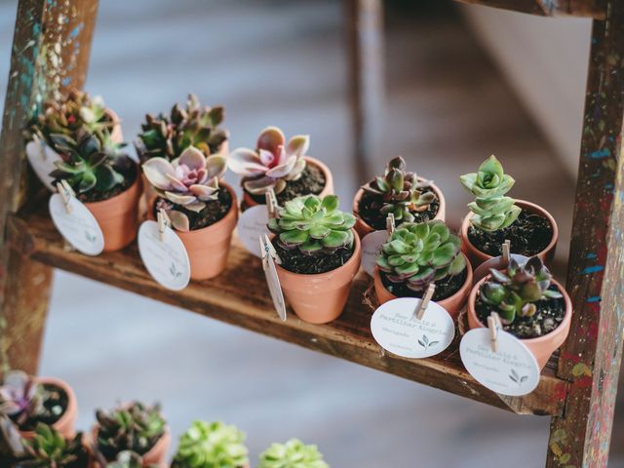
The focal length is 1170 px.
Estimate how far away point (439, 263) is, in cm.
68.7
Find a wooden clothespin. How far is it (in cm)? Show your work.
Location: (493, 331)
Endpoints: (493, 312), (494, 352)
Apparent size = sqrt((494 - 493)^2 + (352 - 312)^2) = 40 px
Actual size ≈ 2.2 cm
Depth = focal length * actual size / apparent size = 1170 * 2.2 / 40 = 64.3 cm
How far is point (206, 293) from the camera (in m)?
0.793
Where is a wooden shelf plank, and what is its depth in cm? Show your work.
Location: (261, 319)
Endpoints: (8, 233), (562, 405)
Apparent size = sqrt((562 - 8)^2 + (405 - 233)^2) = 580 px
Actual size ≈ 38.5 cm
Depth = focal length * actual size / apparent size = 1170 * 38.5 / 580 = 77.7 cm
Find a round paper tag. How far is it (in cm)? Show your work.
Location: (499, 364)
Endpoints: (461, 339), (536, 385)
Apparent size = sqrt((536 - 461)^2 + (385 - 339)^2) = 88 px
Actual size ≈ 5.0 cm
Depth = focal length * actual size / apparent size = 1170 * 5.0 / 88 = 66.5 cm
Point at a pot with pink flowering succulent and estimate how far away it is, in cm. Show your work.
Location: (196, 206)
Endpoints: (178, 158), (219, 272)
Apparent size = sqrt((219 - 178)^2 + (272 - 158)^2) = 121 px
Actual size ≈ 8.1 cm
Depth = focal length * actual size / apparent size = 1170 * 8.1 / 121 = 78.3 cm
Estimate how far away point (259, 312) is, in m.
0.769
